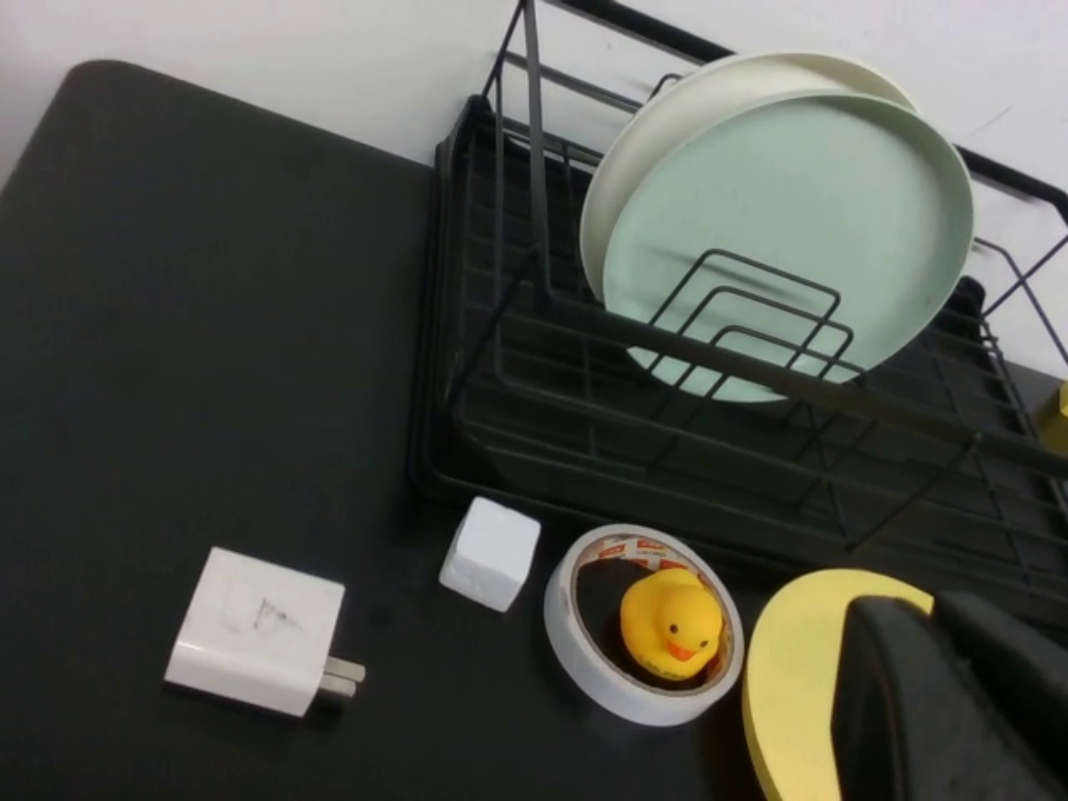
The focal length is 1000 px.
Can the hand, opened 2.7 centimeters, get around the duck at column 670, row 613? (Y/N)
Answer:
N
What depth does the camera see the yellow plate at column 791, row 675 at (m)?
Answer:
0.487 meters
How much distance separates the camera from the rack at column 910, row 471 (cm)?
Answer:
61.2 centimeters
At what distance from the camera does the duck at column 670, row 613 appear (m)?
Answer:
0.445 meters
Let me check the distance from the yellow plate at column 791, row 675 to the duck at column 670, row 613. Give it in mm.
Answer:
85 millimeters
